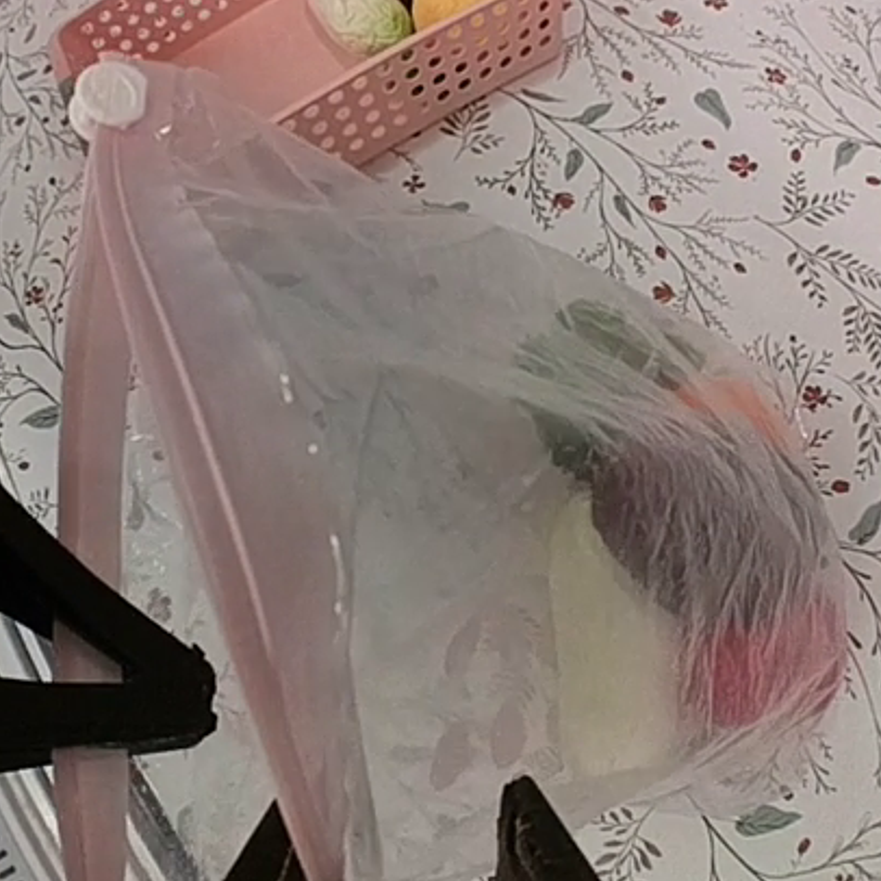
end effector to the pink basket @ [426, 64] axial = 14 inches
the pink basket left or right of hand = right
